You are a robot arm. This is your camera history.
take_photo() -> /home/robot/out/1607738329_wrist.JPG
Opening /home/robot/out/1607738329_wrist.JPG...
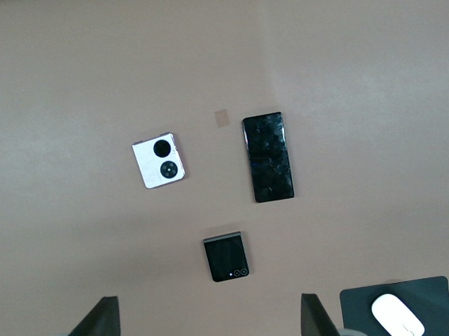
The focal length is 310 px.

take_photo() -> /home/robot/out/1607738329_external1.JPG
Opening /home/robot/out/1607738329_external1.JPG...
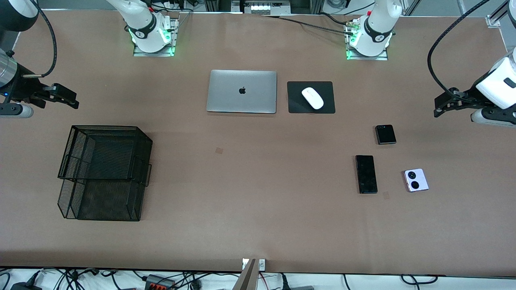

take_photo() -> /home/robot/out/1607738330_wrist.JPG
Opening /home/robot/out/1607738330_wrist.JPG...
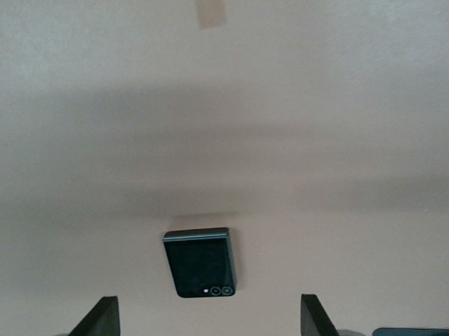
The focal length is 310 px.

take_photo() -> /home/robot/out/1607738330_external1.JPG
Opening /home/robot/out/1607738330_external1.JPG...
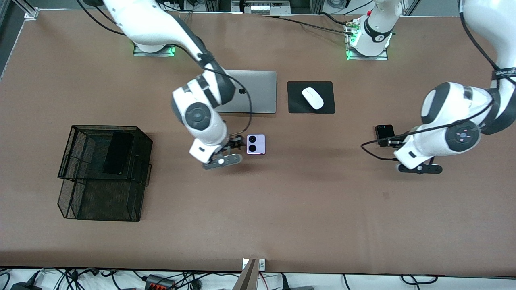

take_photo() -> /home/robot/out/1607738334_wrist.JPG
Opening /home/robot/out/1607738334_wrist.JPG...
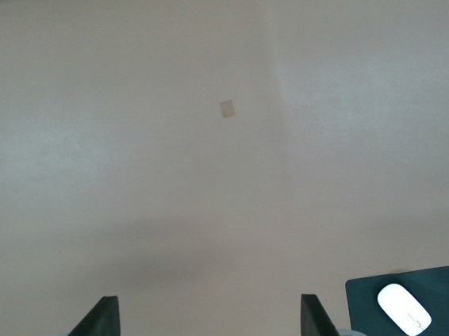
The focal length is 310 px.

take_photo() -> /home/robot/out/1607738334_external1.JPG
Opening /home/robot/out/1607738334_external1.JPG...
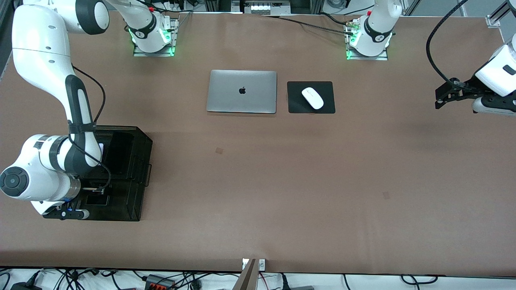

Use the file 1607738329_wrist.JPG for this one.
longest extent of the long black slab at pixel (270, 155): 15.6 cm
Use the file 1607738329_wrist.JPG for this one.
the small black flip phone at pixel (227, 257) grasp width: 7.1 cm
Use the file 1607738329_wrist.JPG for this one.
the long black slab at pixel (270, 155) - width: 7.2 cm
